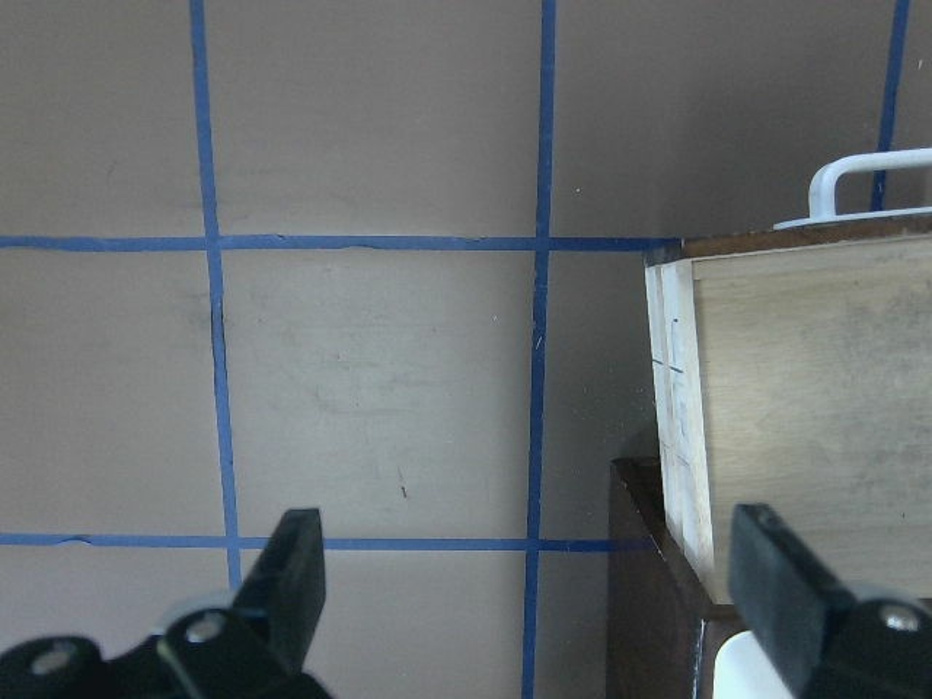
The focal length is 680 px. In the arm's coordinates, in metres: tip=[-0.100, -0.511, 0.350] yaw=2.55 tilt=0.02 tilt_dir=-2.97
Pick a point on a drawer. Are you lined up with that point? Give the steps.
Drawer: at (787, 409)
Where the gripper would land: (496, 309)
Offset right in the picture ≈ 0.165 m
Offset up in the picture ≈ -0.045 m
Picture right, in the arm's axes = (cos(yaw), sin(yaw)) = (cos(2.55), sin(2.55)) = (-0.830, 0.558)
Picture up, in the arm's axes = (-sin(yaw), cos(yaw)) = (-0.558, -0.830)
Move = offset right × picture right + offset up × picture up = 0.165 × (-0.830, 0.558) + (-0.045) × (-0.558, -0.830) = (-0.112, 0.129) m
Target = tip + move = (-0.100, -0.511) + (-0.112, 0.129) = (-0.212, -0.382) m
Length of the move = √((-0.112)² + 0.129²) = 0.171 m
Lined up (within 0.02 m)? 0.171 ≥ 0.02, so no
